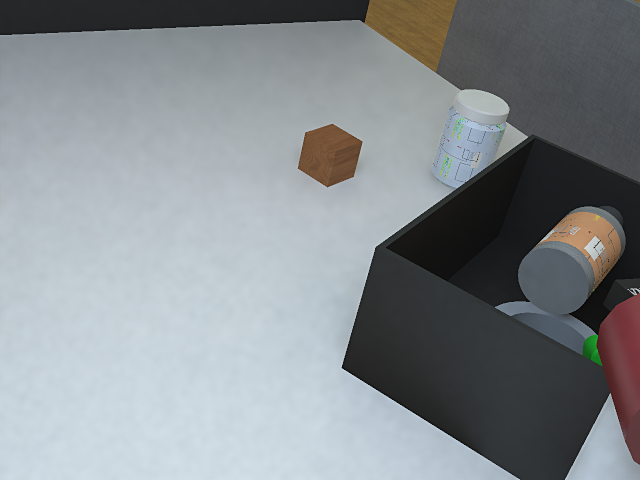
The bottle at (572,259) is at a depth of 0.698 metres.
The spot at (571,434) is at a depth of 0.597 metres.
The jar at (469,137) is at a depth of 0.943 metres.
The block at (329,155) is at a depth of 0.917 metres.
